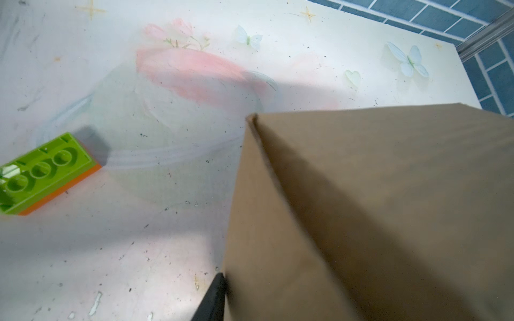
Which side would I find the green-and-orange toy brick on relative to my fingers, left or right?
A. left
B. right
Answer: A.
How far left/right, up/down and in/out from the fingertips is the orange underside?
A. 155 mm to the left; 11 mm up; 88 mm forward
B. 155 mm to the right; 11 mm up; 88 mm forward
Answer: A.
Find the gripper-frame vertical offset from the pointing axis to the green-and-orange toy brick.
A. 21 mm up
B. 21 mm down
Answer: A.
How far from the camera would you say the green-and-orange toy brick is?
A. 314 mm
B. 454 mm
C. 216 mm
D. 149 mm
Answer: D.
